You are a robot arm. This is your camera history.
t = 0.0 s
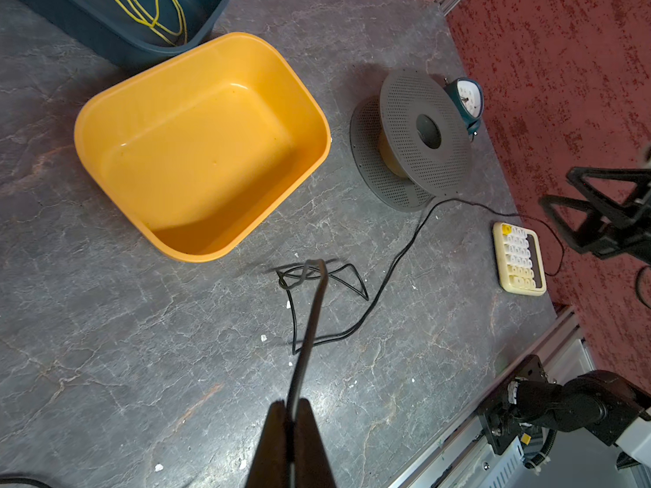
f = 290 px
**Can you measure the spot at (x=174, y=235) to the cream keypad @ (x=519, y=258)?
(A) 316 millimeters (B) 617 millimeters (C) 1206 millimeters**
B

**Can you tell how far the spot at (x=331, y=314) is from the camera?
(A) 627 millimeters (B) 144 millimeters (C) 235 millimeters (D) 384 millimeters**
D

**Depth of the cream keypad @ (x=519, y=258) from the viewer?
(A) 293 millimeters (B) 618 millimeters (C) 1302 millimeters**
B

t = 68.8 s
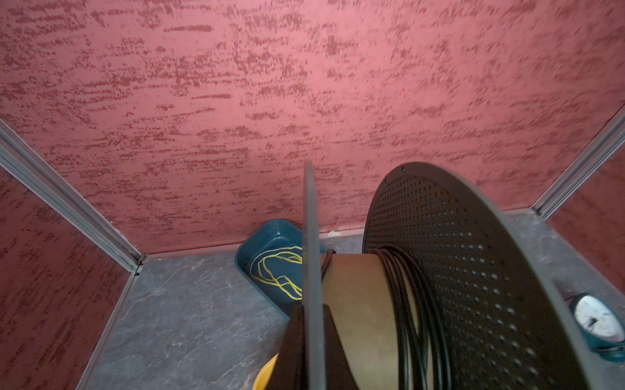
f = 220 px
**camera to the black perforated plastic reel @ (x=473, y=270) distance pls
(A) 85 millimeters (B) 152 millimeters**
A

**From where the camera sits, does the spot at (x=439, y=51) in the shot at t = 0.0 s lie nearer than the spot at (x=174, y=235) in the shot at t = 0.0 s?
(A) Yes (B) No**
B

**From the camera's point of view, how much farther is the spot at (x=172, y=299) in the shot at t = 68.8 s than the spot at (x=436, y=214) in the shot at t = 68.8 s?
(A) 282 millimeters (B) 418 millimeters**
B

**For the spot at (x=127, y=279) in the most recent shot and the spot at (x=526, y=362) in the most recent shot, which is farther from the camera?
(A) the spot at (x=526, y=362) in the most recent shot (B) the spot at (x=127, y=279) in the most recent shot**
B

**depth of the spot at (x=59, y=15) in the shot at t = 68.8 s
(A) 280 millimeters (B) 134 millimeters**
A

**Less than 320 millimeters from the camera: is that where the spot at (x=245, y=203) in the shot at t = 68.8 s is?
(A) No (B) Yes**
A

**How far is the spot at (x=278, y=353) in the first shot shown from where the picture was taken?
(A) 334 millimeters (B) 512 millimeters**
A

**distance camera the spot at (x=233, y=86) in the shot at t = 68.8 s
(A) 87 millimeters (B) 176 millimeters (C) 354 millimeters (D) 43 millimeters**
C

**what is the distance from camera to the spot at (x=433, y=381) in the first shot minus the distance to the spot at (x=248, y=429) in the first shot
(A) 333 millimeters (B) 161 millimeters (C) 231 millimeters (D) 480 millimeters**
B

